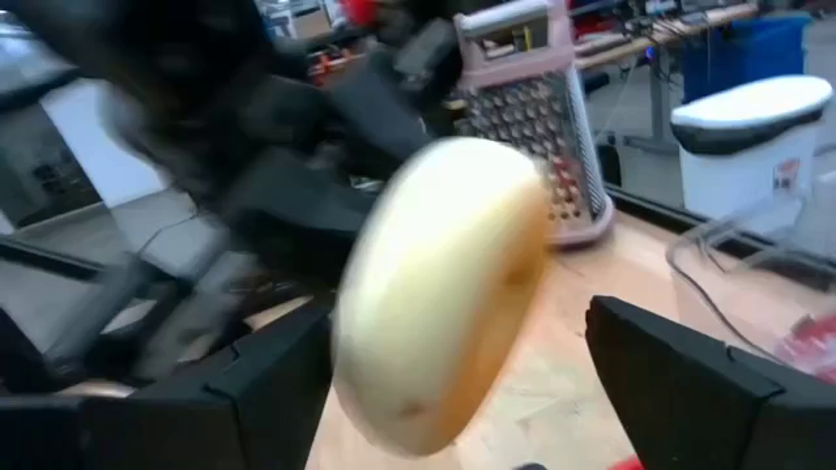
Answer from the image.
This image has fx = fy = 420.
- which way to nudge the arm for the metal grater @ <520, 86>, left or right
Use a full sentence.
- To center on the metal grater @ <520, 86>, the arm must translate right.
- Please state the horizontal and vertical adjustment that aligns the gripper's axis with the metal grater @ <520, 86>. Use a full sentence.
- To center the metal grater @ <520, 86> on the tool axis, the gripper moves 0.088 meters right and 0.049 meters up.
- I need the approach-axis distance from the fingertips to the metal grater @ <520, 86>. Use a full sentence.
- Depth-wise, along the approach, the metal grater @ <520, 86> lies in front of the fingers by 0.346 meters.
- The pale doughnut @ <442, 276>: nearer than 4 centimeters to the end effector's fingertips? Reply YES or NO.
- YES.
